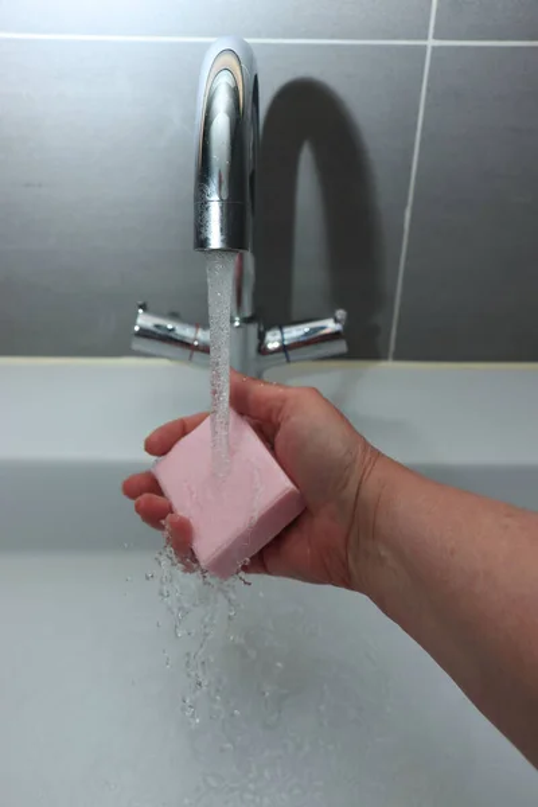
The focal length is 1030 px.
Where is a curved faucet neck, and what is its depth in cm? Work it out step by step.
Location: (226, 148)
Opposite edges: (221, 248), (232, 38)
Apparent size = √((232 - 221)² + (248 - 38)²) = 210 px
Real size ≈ 10.0 cm
Distance from the camera = focal length × real size / apparent size = 1030 × 10.0 / 210 = 49.0 cm
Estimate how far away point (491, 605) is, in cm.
45.0
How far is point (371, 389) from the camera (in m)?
0.69
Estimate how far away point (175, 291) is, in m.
0.67
